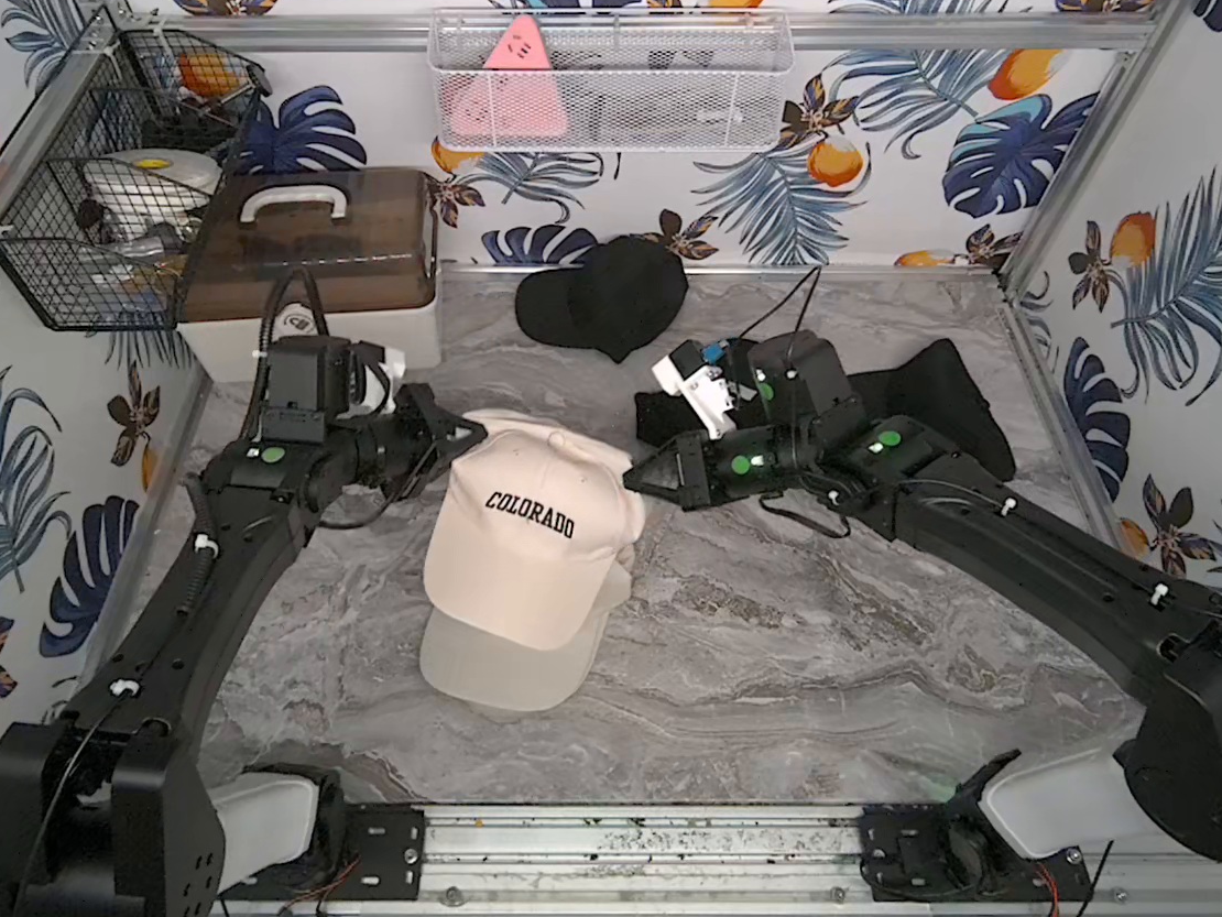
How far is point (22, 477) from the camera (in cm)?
81.7
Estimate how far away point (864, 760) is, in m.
0.819
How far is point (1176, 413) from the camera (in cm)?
91.7
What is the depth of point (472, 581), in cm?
74.2
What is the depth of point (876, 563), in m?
0.951
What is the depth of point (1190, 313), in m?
0.912
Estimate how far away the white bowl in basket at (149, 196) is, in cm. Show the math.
Physical size ~ 12.3 cm
Opposite edges: (88, 196), (210, 196)
Size in pixels = 210 - 88 = 122 px
Focal length ~ 820 px
Depth = focal length * physical size / size in pixels = 820 * 12.3 / 122 = 82.7 cm
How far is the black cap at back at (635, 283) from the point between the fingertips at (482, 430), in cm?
45.9
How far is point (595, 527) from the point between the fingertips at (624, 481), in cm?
5.1
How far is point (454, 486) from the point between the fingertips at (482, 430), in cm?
6.2
